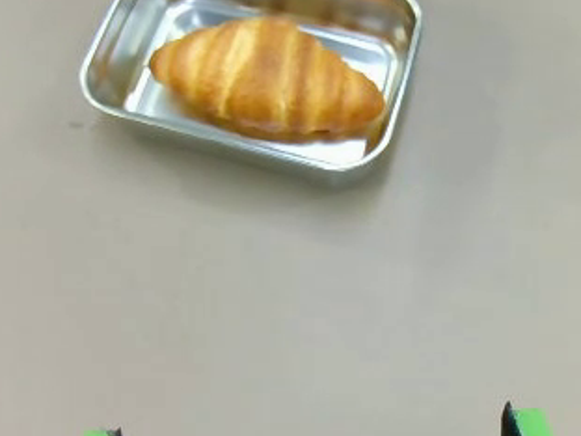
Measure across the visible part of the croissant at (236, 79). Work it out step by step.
Actual size ≈ 12.9 cm
Edges: (159, 79), (367, 79)
Apparent size = 367 - 159 = 208 px
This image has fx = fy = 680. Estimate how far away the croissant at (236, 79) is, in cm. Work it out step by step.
Distance = focal length × actual size / apparent size = 680 × 12.9 / 208 = 42.2 cm
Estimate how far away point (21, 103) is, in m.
0.438
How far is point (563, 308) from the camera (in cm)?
38.4
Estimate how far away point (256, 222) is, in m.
0.406
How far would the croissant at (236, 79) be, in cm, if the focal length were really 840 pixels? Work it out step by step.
Distance = focal length × actual size / apparent size = 840 × 12.9 / 208 = 52.1 cm
